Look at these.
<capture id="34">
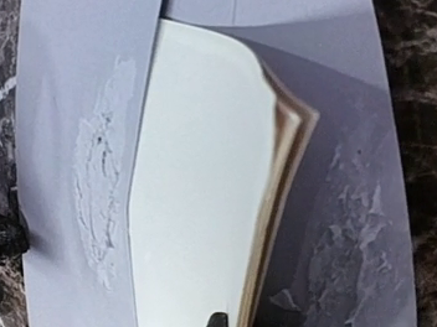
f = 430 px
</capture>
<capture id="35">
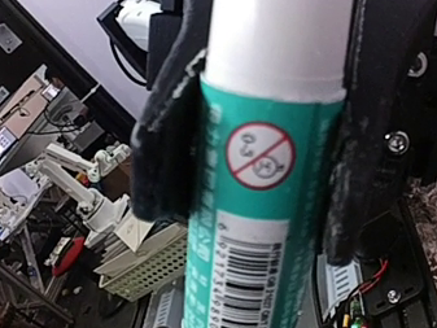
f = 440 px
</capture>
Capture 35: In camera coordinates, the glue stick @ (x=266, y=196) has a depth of 6.7 centimeters.
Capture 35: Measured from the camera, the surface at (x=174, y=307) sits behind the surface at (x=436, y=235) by 31.3 centimeters.
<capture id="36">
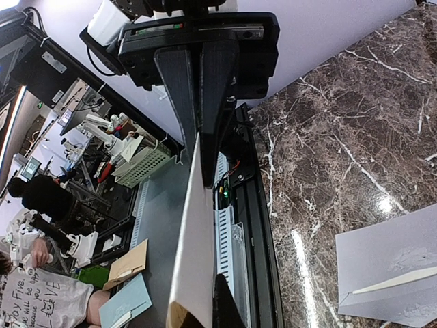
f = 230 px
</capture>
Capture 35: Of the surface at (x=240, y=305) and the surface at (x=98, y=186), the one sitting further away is the surface at (x=98, y=186).
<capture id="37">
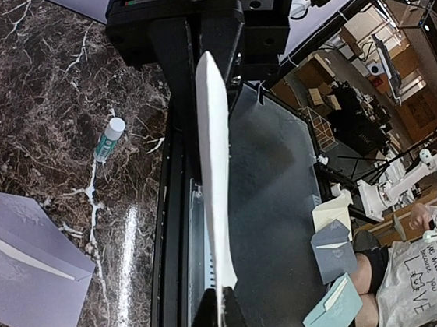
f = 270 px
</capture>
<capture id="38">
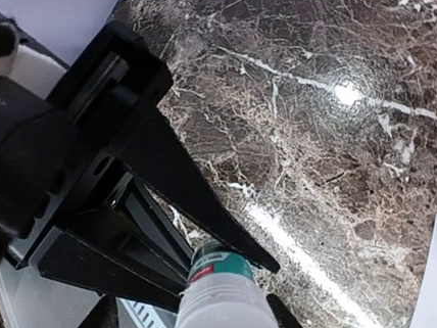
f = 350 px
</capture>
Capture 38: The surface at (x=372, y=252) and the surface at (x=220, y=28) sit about 27.4 centimeters from each other.
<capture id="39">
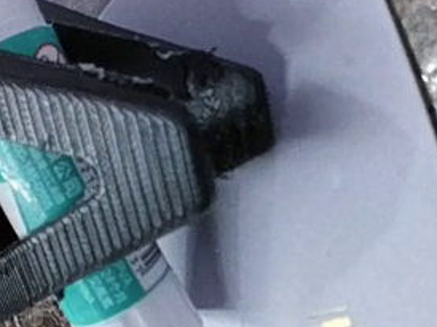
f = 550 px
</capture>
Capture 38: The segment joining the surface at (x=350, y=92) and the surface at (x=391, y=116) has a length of 4.1 centimeters.
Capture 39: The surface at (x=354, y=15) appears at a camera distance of 8.2 centimeters.
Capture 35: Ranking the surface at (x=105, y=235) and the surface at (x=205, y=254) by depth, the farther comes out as the surface at (x=105, y=235).
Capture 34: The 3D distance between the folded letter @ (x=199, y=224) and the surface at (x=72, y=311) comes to 9.3 centimeters.
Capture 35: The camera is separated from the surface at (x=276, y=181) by 6.6 centimeters.
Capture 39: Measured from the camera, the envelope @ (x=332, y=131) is 8.6 centimeters away.
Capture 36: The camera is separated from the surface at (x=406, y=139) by 30.1 centimeters.
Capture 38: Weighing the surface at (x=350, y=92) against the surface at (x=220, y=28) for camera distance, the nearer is the surface at (x=350, y=92).
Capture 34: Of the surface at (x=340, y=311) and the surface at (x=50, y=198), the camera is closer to the surface at (x=340, y=311).
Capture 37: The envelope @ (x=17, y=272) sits 24.0 centimeters from the camera.
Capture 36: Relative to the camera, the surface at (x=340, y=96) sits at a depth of 46.3 centimeters.
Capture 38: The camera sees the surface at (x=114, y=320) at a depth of 8.9 centimeters.
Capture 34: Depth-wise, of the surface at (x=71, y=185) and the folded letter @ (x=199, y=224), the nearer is the folded letter @ (x=199, y=224).
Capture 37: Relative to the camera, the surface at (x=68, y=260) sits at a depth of 29.1 centimeters.
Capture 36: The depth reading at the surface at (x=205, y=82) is 11.8 centimeters.
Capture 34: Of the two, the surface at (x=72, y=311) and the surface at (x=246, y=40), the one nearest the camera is the surface at (x=246, y=40).
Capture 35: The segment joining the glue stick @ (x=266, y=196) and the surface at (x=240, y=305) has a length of 2.2 centimeters.
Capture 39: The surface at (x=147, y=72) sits 9.8 centimeters from the camera.
